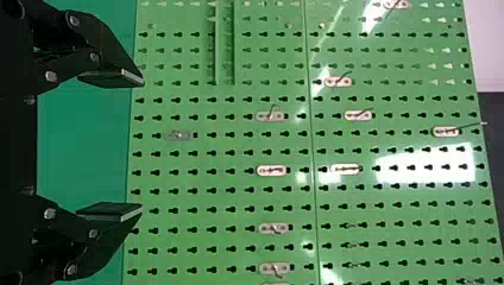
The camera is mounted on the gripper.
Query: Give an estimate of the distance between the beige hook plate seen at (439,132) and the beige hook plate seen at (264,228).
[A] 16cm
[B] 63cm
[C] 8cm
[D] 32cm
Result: [B]
